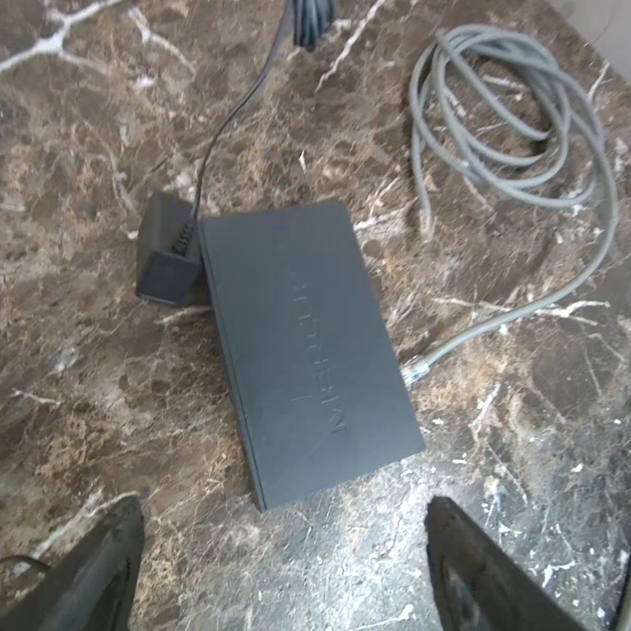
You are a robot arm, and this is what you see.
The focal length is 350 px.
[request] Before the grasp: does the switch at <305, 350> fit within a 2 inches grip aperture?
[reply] No
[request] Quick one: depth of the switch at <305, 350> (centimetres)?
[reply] Roughly 20.7 centimetres
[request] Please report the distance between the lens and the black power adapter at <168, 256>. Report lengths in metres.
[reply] Roughly 0.193 metres
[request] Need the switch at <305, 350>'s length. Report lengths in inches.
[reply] Roughly 6.2 inches
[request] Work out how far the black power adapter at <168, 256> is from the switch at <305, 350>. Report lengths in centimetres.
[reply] Roughly 9.1 centimetres
